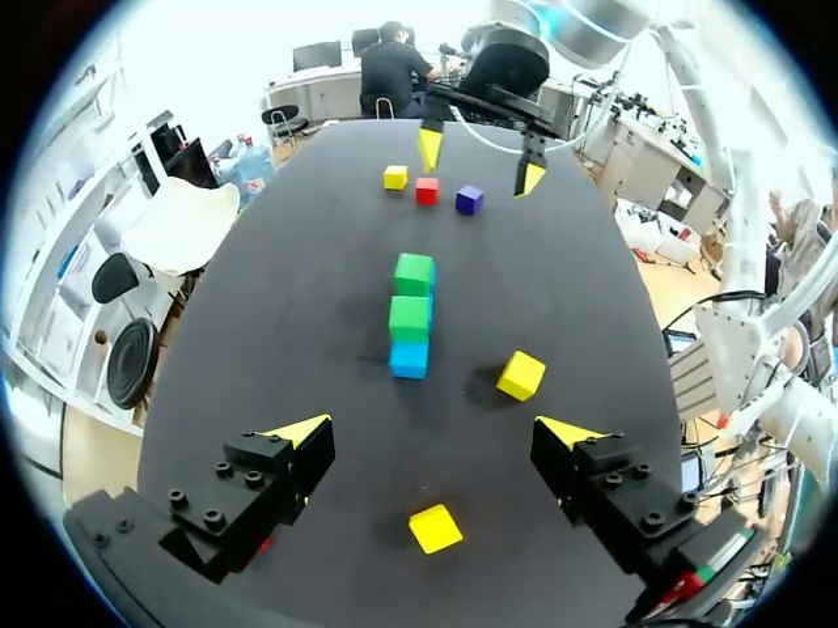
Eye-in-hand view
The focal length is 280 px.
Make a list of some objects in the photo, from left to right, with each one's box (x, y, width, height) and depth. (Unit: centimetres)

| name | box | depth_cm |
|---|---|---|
| plastic water bottle | [238, 137, 37, 64] | 140.3 |
| office chair | [261, 105, 48, 48] | 143.4 |
| yellow cube | [384, 165, 25, 26] | 39.0 |
| green cube | [389, 296, 40, 47] | 22.1 |
| blue cube | [389, 341, 40, 38] | 23.3 |
| green cube | [394, 253, 39, 44] | 24.3 |
| yellow cube | [409, 505, 55, 50] | 16.2 |
| red cube | [416, 178, 23, 27] | 36.5 |
| purple cube | [456, 186, 27, 30] | 35.7 |
| yellow cube | [496, 351, 50, 51] | 22.8 |

